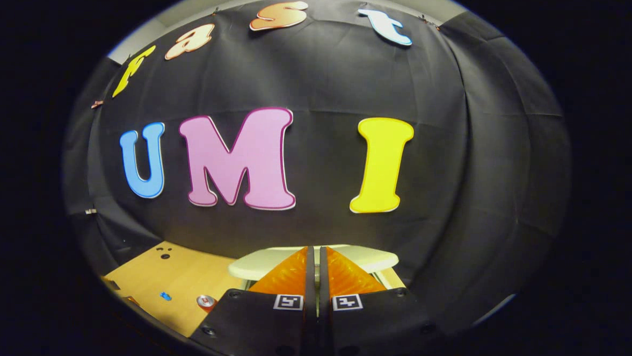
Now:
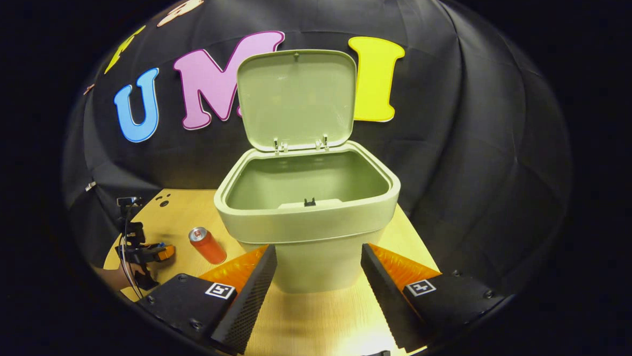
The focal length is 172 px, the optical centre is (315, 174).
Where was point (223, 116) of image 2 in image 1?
[229, 201]
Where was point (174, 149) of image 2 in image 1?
[178, 214]
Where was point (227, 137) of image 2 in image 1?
[232, 217]
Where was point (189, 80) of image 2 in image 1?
[195, 153]
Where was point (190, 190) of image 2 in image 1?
[191, 251]
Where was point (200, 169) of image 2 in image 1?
[202, 236]
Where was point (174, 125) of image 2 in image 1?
[179, 192]
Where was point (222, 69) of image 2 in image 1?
[229, 149]
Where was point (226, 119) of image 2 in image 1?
[232, 204]
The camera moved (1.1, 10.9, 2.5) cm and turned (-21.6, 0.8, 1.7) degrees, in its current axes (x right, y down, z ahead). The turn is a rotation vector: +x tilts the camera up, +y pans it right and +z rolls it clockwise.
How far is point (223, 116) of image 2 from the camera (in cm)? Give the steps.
Same point in image 1: (229, 201)
Lens distortion: too large to triangulate
Estimated depth ≈ 44.1 cm
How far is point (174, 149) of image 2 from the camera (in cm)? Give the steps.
Same point in image 1: (178, 214)
Lens distortion: too large to triangulate
Estimated depth ≈ 49.5 cm
